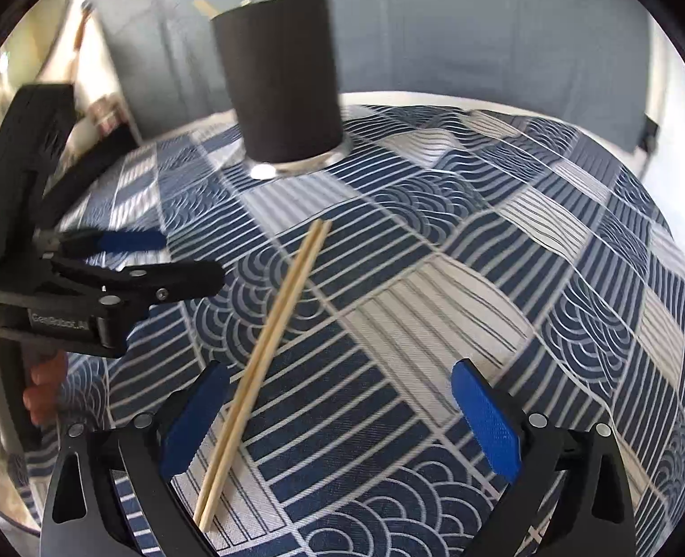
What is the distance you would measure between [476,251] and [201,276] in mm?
158

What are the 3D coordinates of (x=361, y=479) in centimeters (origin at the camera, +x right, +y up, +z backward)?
(0.8, -8.1, -8.9)

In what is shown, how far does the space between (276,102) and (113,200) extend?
0.949ft

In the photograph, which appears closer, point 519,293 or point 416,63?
point 519,293

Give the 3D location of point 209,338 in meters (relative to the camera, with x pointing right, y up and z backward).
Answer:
(-0.073, -0.033, -0.137)

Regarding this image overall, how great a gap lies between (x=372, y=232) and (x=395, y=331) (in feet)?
0.23

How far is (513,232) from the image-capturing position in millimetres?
168

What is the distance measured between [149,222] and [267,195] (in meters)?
0.13

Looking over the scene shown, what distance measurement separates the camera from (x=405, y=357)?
123mm

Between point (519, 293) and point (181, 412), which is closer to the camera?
point (181, 412)

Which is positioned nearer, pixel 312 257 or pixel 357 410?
pixel 357 410

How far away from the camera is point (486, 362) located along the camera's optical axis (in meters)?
0.12

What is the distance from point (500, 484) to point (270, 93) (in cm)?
28.6

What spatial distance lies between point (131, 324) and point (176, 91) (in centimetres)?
57.9

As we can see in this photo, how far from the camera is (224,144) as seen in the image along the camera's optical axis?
314 mm

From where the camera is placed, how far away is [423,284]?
148mm

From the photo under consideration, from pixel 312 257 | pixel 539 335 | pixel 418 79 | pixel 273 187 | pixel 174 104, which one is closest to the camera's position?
pixel 539 335

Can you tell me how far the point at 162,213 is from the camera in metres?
0.23

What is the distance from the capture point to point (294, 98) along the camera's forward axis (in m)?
0.19

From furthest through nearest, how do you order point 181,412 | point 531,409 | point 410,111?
point 410,111 → point 531,409 → point 181,412

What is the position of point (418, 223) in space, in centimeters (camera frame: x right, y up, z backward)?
(5.1, 3.7, -17.9)

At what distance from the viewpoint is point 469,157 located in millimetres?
237

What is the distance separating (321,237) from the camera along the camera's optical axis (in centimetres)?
17.6
